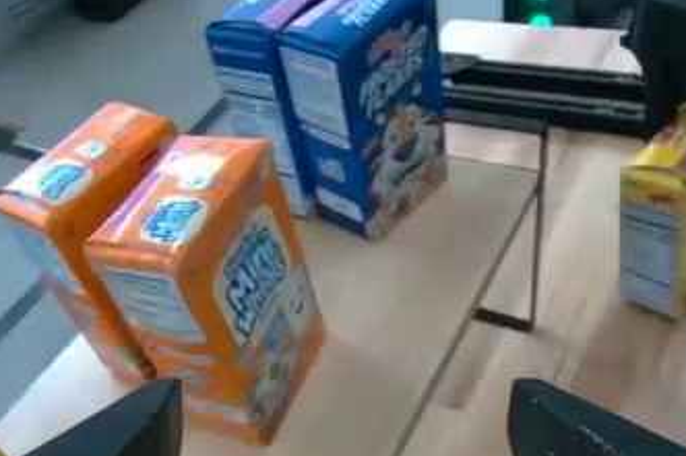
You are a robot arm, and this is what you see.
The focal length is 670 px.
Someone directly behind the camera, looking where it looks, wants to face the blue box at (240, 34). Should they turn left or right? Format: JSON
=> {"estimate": "left"}
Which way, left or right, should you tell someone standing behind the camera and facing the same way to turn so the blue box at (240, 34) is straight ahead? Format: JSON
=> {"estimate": "left"}
